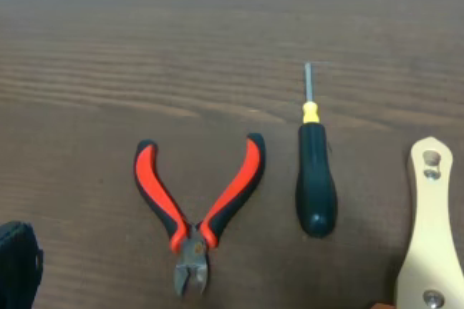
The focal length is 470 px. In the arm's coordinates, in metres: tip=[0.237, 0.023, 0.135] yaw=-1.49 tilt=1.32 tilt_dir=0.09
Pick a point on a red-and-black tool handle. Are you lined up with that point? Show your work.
Red-and-black tool handle: at (239, 189)
Spot straight below the gripper: below the image
Error right in the image ~ -0.019 m
Error up in the image ~ 0.122 m
Image right, in the arm's axes = (cos(yaw), sin(yaw)) = (cos(-1.49), sin(-1.49)) = (0.081, -0.997)
Image up, in the arm's axes = (-sin(yaw), cos(yaw)) = (0.997, 0.081)
Move = error right * image right + error up * image up = -0.019 * (0.081, -0.997) + 0.122 * (0.997, 0.081) = (0.120, 0.029) m
New position = tip + move = (0.237, 0.023) + (0.120, 0.029) = (0.357, 0.052) m
Length of the move = sqrt(0.120**2 + 0.029**2) = 0.123 m
Lined up (within 0.02 m)? 0.123 >= 0.02, so no
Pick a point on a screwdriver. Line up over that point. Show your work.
Screwdriver: at (315, 193)
Spot straight below the gripper: below the image
Error right in the image ~ 0.025 m
Error up in the image ~ 0.111 m
Image right, in the arm's axes = (cos(yaw), sin(yaw)) = (cos(-1.49), sin(-1.49)) = (0.081, -0.997)
Image up, in the arm's axes = (-sin(yaw), cos(yaw)) = (0.997, 0.081)
Move = error right * image right + error up * image up = 0.025 * (0.081, -0.997) + 0.111 * (0.997, 0.081) = (0.113, -0.016) m
New position = tip + move = (0.237, 0.023) + (0.113, -0.016) = (0.350, 0.007) m
Length of the move = sqrt(0.113**2 + (-0.016)**2) = 0.114 m
Lined up to begin with (within 0.02 m)? 0.114 >= 0.02, so no
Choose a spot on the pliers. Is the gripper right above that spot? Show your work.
Pliers: at (195, 238)
Spot straight below the gripper: below the image
Error right in the image ~ -0.043 m
Error up in the image ~ 0.091 m
Image right, in the arm's axes = (cos(yaw), sin(yaw)) = (cos(-1.49), sin(-1.49)) = (0.081, -0.997)
Image up, in the arm's axes = (-sin(yaw), cos(yaw)) = (0.997, 0.081)
Move = error right * image right + error up * image up = -0.043 * (0.081, -0.997) + 0.091 * (0.997, 0.081) = (0.087, 0.050) m
New position = tip + move = (0.237, 0.023) + (0.087, 0.050) = (0.324, 0.073) m
Length of the move = sqrt(0.087**2 + 0.050**2) = 0.100 m
Lined up (within 0.02 m)? 0.100 >= 0.02, so no
